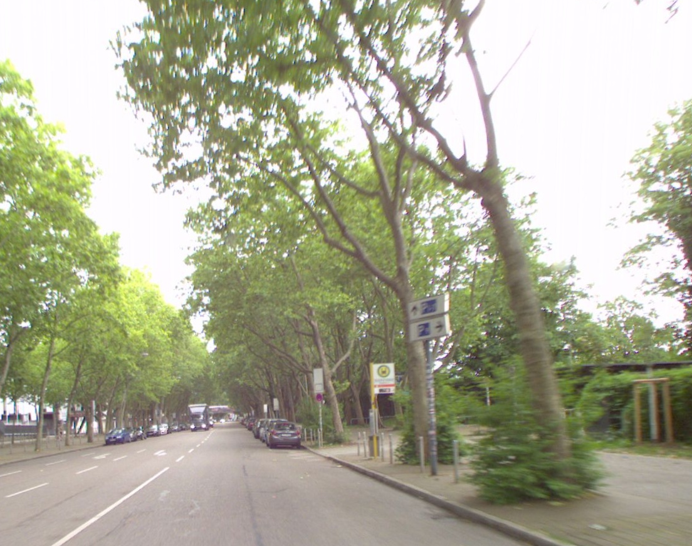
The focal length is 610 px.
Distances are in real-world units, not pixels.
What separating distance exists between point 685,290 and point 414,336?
828cm

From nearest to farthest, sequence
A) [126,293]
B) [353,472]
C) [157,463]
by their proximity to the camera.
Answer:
[353,472] < [157,463] < [126,293]

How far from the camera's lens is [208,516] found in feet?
29.2

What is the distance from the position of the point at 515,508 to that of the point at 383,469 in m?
7.18

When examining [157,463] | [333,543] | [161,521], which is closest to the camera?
[333,543]

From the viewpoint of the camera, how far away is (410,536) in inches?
317

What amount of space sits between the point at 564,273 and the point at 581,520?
1956 inches

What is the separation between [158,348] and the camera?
54530mm

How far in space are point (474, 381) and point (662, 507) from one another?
334 centimetres

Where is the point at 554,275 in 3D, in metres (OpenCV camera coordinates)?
(16.00, 0.68, 55.82)

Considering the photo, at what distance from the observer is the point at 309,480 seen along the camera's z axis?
15.1 meters

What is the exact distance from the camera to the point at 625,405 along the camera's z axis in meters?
22.8

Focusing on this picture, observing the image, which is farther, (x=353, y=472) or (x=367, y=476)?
(x=353, y=472)

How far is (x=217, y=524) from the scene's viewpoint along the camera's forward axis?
324 inches

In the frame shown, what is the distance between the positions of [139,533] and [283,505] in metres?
3.34

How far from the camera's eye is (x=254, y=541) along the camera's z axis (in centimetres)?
705

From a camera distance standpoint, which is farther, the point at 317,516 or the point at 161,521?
the point at 317,516

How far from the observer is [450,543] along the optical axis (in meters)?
7.58

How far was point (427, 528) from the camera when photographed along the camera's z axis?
28.5 feet

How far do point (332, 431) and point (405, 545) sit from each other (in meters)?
24.4

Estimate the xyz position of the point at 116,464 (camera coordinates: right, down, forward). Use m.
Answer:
(-8.59, 6.91, 21.10)

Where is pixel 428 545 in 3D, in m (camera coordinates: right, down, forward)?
(1.01, 3.27, 7.42)
